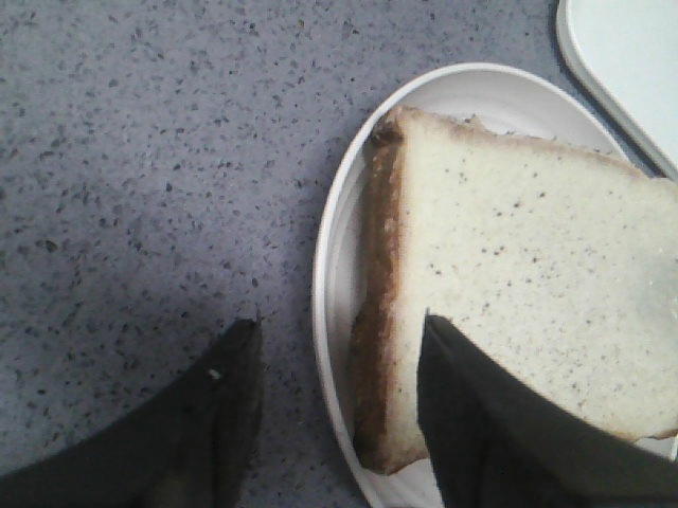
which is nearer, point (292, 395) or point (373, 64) point (292, 395)
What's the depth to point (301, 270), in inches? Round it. 7 inches
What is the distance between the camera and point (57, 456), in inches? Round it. 3 inches
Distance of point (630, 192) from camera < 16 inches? yes
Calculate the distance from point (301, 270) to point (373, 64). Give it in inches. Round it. 4 inches
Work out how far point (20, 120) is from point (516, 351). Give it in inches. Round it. 7 inches
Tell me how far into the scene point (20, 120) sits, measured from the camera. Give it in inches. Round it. 6 inches
